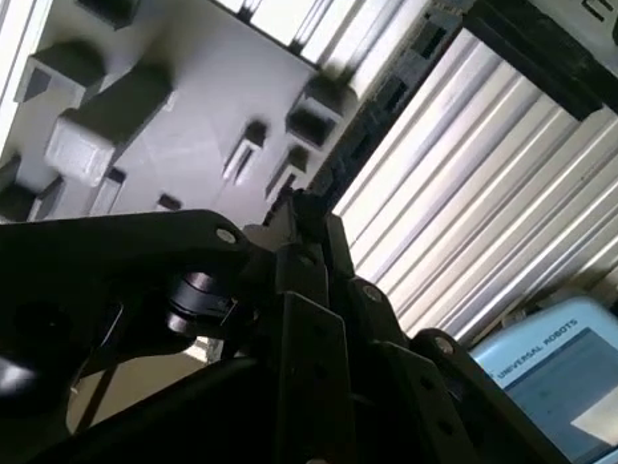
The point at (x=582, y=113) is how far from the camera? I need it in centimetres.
Estimated at 24.3cm.
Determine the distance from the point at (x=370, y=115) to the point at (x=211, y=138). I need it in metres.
I get 0.241m.
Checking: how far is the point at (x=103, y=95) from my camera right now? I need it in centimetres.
About 29.1cm.
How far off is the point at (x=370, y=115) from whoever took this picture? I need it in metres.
Approximately 0.161m.
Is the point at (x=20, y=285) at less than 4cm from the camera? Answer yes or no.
no
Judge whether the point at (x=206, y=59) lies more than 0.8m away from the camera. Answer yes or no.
no
